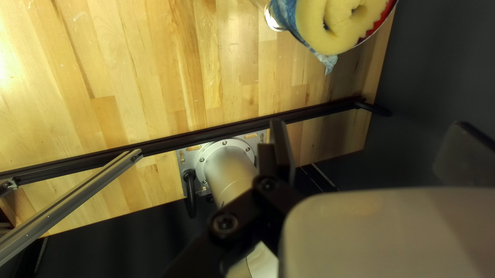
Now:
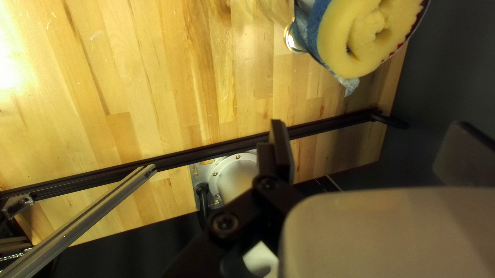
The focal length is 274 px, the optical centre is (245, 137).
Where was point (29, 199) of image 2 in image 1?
[12, 183]
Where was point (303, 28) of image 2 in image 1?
[284, 7]
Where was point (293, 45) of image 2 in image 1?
[273, 24]
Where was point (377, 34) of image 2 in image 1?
[353, 10]
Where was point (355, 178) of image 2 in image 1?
[341, 167]
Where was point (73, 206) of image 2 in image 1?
[58, 192]
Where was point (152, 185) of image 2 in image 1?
[139, 171]
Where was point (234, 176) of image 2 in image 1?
[221, 162]
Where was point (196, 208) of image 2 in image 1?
[184, 195]
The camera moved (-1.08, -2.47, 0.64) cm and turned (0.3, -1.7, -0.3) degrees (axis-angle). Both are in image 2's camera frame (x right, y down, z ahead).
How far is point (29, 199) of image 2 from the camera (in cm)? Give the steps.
Match in image 1: (12, 183)
Lens distortion: small
With the camera's turn undone = (12, 183) rotated by (-0.3, 1.7, 0.3) degrees = (25, 182)
Shift in y = 182 - 199 = -17 px
Pixels from centre = 182 - 137 = 45 px
Depth = (focal length * move down - pixels from centre * move ahead) / shift = (274 * (-2.47) - 45 * 0.64) / (-17) = (-676.78 - 28.8) / (-17) = -705.58 / (-17) = 41.5 cm
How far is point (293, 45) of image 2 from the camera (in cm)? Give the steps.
Match in image 1: (273, 24)
Lens distortion: small
With the camera's turn undone = (273, 24) rotated by (-0.3, 1.7, 0.3) degrees = (282, 25)
Shift in y = 25 - 45 = -20 px
Pixels from centre = 25 - 137 = -112 px
Depth = (focal length * move down - pixels from centre * move ahead) / shift = (274 * (-2.47) - (-112) * 0.64) / (-20) = (-676.78 - (-71.68)) / (-20) = -605.1 / (-20) = 30.3 cm
